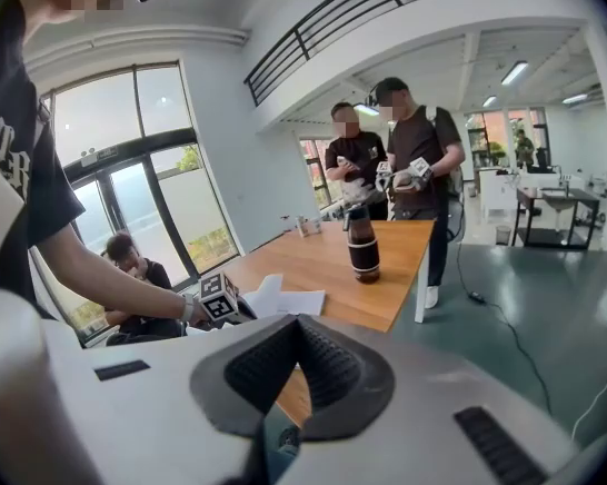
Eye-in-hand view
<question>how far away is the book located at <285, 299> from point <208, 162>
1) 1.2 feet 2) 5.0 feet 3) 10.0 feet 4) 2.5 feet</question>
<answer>3</answer>
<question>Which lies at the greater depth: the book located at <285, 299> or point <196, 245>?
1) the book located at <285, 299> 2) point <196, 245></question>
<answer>2</answer>
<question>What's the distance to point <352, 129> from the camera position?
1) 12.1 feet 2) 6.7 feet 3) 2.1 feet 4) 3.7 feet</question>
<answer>4</answer>
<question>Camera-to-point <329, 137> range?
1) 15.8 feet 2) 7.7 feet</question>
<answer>1</answer>
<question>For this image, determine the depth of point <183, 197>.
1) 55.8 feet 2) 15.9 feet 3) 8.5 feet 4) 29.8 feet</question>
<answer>3</answer>
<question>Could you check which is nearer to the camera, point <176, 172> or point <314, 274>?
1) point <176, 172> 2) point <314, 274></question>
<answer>2</answer>
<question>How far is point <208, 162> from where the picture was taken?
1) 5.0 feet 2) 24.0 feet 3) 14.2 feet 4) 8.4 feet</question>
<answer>4</answer>
